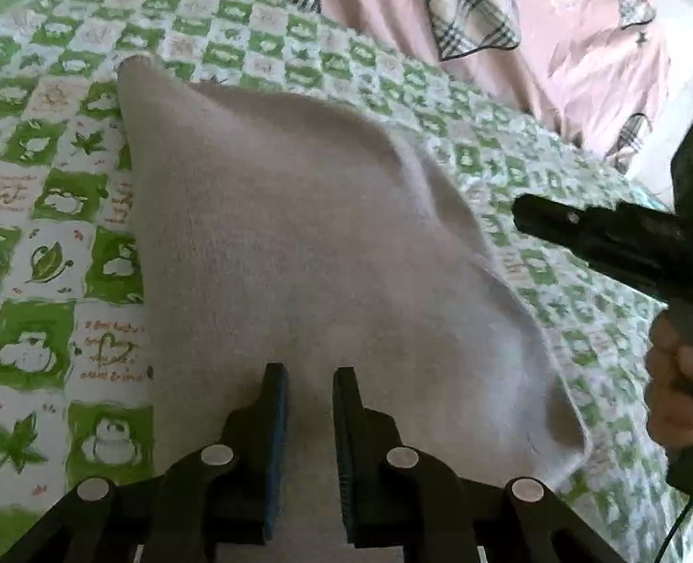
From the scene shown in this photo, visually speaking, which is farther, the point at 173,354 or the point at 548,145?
the point at 548,145

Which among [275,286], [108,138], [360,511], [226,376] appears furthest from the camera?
[108,138]

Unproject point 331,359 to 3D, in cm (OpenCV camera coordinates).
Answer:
(-0.5, 3.0, 15.3)

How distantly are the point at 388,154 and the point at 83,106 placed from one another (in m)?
0.217

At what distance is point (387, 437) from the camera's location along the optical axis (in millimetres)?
91

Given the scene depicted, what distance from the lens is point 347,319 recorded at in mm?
168

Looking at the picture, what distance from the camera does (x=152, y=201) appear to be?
159 mm

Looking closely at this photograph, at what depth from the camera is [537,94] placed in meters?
0.594

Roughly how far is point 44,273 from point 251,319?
0.115 meters

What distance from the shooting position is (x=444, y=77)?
1.730 feet

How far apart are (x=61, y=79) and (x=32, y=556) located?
0.316 metres

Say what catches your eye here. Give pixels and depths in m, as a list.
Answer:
- pale beige cloth (293, 238): 0.175 m
- green-and-white checked bedsheet (7, 238): 0.158 m

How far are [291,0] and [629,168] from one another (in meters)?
0.831

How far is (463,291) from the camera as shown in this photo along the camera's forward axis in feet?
0.717

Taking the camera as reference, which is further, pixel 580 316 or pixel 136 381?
pixel 580 316

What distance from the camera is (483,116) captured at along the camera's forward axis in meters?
0.536

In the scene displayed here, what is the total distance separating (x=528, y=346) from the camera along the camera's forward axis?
0.227 m

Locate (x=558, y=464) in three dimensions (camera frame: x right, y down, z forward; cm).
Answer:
(12.4, 10.5, 19.7)
